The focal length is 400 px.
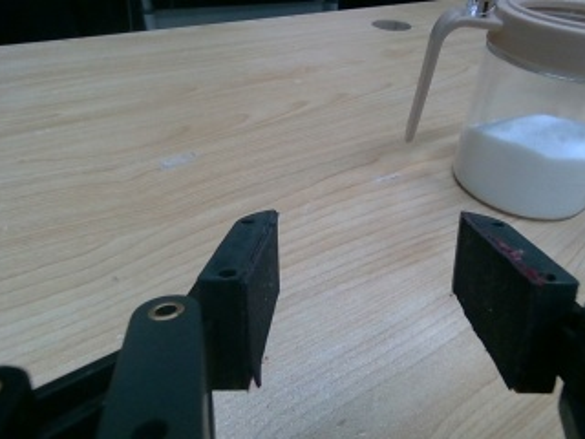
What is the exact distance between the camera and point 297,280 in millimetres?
173

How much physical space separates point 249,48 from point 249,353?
0.384 m

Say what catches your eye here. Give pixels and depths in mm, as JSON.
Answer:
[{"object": "jar", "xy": [549, 138], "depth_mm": 173}]

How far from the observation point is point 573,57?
148mm

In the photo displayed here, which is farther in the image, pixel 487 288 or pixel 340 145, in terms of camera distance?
pixel 340 145

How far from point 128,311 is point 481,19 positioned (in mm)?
195

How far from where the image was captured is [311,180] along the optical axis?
0.754 ft

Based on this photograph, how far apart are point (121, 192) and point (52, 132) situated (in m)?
0.093

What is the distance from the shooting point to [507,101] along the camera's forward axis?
7.00 inches

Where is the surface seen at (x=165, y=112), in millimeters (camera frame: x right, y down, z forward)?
(-91, -77, 295)

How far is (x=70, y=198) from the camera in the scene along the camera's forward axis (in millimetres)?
219

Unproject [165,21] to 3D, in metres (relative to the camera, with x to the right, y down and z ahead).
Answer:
(-0.462, -0.730, 1.502)

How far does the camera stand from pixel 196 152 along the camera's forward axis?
9.98 inches

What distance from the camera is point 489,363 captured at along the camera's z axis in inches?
5.49

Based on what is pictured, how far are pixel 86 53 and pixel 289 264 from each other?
33.0 centimetres

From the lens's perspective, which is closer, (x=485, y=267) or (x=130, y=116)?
(x=485, y=267)

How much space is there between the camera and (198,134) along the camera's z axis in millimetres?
271

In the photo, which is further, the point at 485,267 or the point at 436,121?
the point at 436,121
